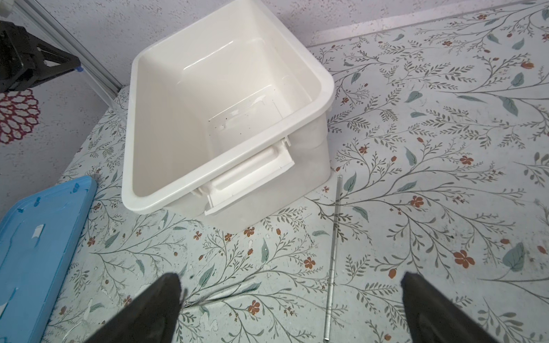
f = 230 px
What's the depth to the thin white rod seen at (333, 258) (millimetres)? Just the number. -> 307
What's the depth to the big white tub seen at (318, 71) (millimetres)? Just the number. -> 231
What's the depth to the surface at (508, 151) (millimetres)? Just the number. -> 285
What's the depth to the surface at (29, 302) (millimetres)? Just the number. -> 451
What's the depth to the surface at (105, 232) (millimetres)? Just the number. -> 483
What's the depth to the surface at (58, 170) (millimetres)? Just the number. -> 700
